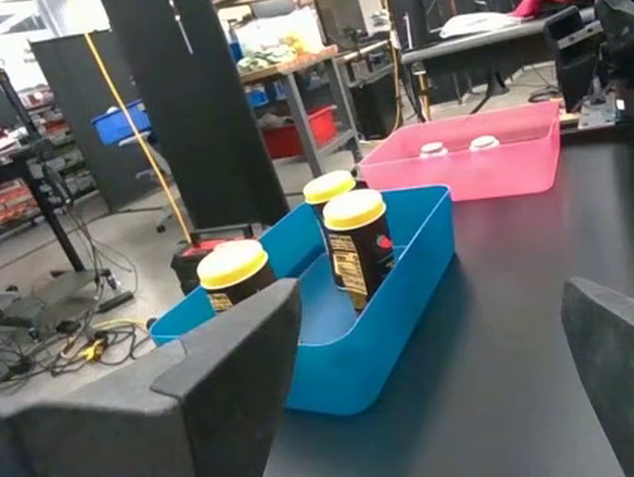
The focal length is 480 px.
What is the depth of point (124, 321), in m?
2.663
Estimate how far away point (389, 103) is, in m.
4.119
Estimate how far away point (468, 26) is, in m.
1.180
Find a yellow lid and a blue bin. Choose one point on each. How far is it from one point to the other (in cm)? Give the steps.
Yellow lid: at (234, 261), depth ~ 35.2 cm
Blue bin: at (350, 348), depth ~ 30.5 cm
Gap in the image plane ~ 10.2 cm
Depth gap = 35.2 - 30.5 = 4.7 cm
Distance = sqrt(gap in the image plane**2 + depth gap**2) = sqrt(10.2**2 + 4.7**2) = 11.2 cm
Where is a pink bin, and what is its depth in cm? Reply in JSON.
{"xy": [506, 170], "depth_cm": 58.3}
